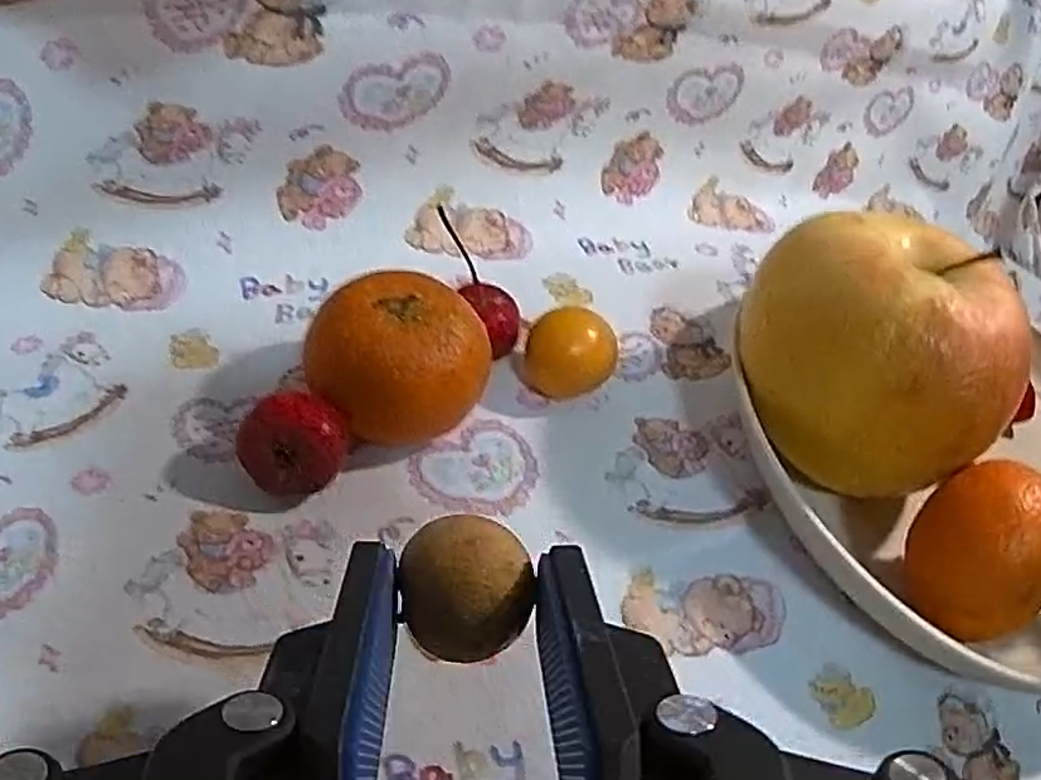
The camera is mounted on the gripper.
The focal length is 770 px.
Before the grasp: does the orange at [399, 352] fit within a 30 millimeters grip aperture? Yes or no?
no
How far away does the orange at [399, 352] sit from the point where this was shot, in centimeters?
19 centimeters
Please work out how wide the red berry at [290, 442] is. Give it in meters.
0.03 meters
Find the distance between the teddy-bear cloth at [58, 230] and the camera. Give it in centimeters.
23 centimeters
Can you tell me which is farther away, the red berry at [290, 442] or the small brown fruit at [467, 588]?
the red berry
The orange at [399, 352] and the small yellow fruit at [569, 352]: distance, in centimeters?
6 centimeters
